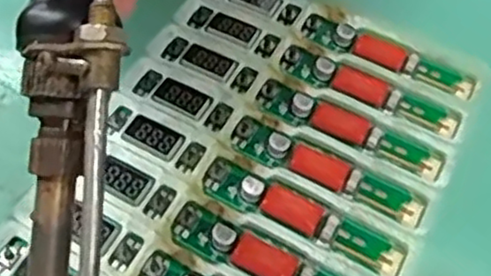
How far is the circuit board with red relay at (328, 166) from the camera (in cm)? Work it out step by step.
Opposite edges: (233, 130), (424, 213)
True size ≈ 6.0 cm
Size in the image = √((424 - 233)² + (213 - 130)²) = 208 px
Focal length ≈ 680 px
Depth = focal length × true size / size in the image = 680 × 6.0 / 208 = 19.6 cm
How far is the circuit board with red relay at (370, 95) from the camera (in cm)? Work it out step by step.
Opposite edges: (282, 55), (459, 124)
True size ≈ 6.0 cm
Size in the image = √((459 - 282)² + (124 - 55)²) = 190 px
Depth = focal length × true size / size in the image = 680 × 6.0 / 190 = 21.5 cm
